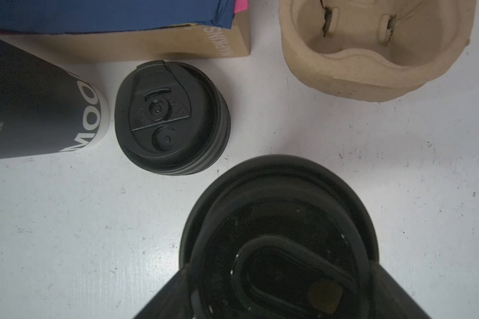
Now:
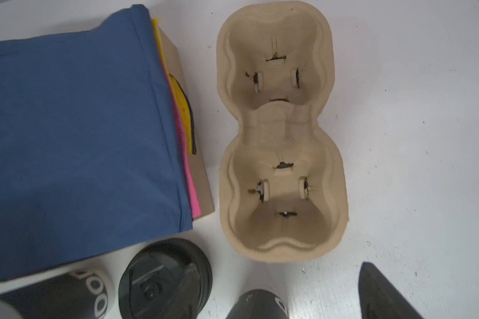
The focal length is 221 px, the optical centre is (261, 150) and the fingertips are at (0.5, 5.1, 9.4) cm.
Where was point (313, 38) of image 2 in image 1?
out of view
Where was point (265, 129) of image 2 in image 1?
out of view
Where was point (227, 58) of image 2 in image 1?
out of view
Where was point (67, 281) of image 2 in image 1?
[51, 67]
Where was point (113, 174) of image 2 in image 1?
out of view
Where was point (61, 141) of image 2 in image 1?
out of view
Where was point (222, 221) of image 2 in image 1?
[282, 12]
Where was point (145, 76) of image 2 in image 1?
out of view
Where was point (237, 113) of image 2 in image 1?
out of view
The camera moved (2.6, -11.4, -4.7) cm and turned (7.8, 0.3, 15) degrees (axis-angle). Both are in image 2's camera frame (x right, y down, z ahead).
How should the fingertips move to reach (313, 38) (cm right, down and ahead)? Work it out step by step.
In image 1: out of view, so can't triangulate
Depth by eye ≈ 21.2 cm
Right of the camera ≈ 5.0 cm
Down from the camera ≈ -10.0 cm
From the fingertips = (right, down, depth) - fingertips = (5.0, -10.0, 21.2) - (0.5, 5.1, 9.4) = (4.5, -15.1, 11.8) cm
Between the fingers? no
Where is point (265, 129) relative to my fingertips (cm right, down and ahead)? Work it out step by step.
In image 1: out of view, so can't triangulate
Depth by eye ≈ 19.9 cm
Right of the camera = (x - centre x) · depth / focal length = (265 - 261) · 19.9 / 221 = 0.4 cm
Down from the camera = (y - centre y) · depth / focal length = (129 - 150) · 19.9 / 221 = -1.9 cm
From the fingertips = (right, down, depth) - fingertips = (0.4, -1.9, 19.9) - (0.5, 5.1, 9.4) = (-0.1, -7.0, 10.5) cm
Between the fingers? no
